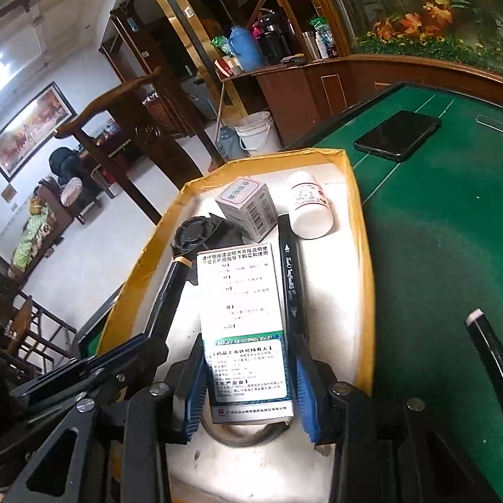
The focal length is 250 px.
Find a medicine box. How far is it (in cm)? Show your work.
Position in the image: (244, 327)
Opposite edges: (202, 339), (286, 331)
Apparent span = √((286 − 202)² + (339 − 331)²) = 84 px
Real span ≈ 3.4 cm
Distance from the camera = focal length × real span ÷ apparent span = 250 × 3.4 ÷ 84 = 10.1 cm
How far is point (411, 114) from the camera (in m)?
0.270
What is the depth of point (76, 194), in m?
2.542
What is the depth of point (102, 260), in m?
1.931
